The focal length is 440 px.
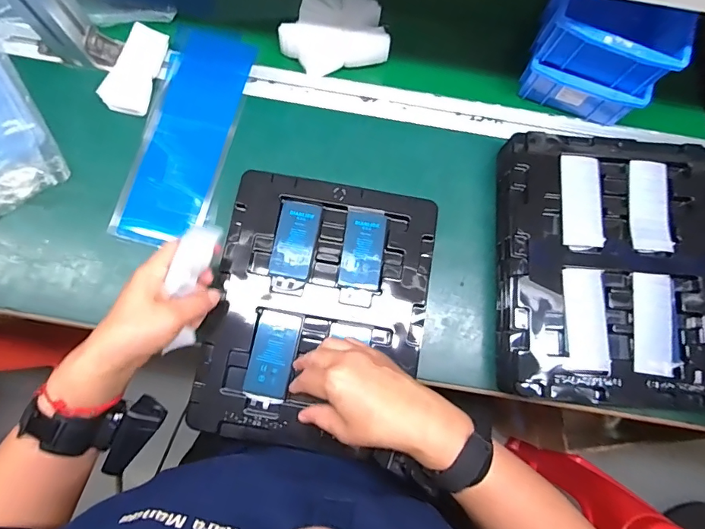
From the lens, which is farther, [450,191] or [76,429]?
[450,191]

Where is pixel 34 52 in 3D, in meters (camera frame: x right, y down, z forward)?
(-0.378, -0.252, 0.524)

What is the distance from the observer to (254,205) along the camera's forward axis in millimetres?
484

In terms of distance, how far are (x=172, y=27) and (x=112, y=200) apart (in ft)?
0.736

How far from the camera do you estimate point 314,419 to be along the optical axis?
39.8 cm

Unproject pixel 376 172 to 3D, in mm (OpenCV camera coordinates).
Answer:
(29, -109, 527)

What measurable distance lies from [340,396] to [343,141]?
30.3 centimetres

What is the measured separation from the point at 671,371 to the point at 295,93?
0.508 m

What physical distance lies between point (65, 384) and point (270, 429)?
0.180 m

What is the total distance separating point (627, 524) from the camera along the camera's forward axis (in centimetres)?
73.1

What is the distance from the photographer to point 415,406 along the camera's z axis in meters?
0.359

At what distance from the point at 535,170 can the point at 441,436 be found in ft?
0.951

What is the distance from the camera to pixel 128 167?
1.654 ft

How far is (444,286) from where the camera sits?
0.489 meters

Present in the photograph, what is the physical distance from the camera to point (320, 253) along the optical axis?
1.560 ft

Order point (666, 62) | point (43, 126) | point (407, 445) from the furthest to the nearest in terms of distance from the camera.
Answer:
point (43, 126) > point (666, 62) > point (407, 445)

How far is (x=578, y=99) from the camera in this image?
1.684 ft

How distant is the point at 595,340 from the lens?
437 millimetres

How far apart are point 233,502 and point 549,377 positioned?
30.7 cm

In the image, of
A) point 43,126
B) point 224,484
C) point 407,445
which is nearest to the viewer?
point 224,484

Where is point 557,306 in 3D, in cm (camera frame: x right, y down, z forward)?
(20.5, 4.2, 44.1)

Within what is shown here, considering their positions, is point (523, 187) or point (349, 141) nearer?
point (523, 187)

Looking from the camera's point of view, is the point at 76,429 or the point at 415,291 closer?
the point at 76,429
